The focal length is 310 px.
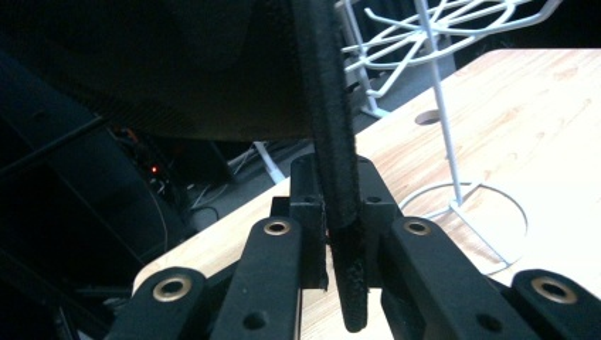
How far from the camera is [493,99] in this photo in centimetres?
48.0

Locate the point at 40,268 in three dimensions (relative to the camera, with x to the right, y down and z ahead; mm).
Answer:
(-897, 339, 1052)

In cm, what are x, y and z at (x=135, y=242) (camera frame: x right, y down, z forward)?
(-75.4, 33.1, 139.6)

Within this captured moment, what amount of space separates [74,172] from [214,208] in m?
0.712

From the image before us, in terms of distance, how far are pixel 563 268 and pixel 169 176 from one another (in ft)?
5.896

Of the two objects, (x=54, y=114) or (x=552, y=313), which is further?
(x=54, y=114)

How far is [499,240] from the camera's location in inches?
11.43

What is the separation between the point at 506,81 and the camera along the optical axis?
1.672ft

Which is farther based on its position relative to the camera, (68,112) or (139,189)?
(139,189)

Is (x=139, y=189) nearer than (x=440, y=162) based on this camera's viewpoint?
No

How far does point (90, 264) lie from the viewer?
1.169 metres

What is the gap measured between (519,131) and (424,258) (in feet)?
1.416

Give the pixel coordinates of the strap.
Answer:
[339,176]

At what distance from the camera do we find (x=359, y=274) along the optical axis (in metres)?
0.077

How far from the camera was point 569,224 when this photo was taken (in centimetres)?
27.5

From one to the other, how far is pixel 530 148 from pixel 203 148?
146.4 cm

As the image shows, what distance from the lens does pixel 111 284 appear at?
1.225m

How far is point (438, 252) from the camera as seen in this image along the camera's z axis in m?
0.065
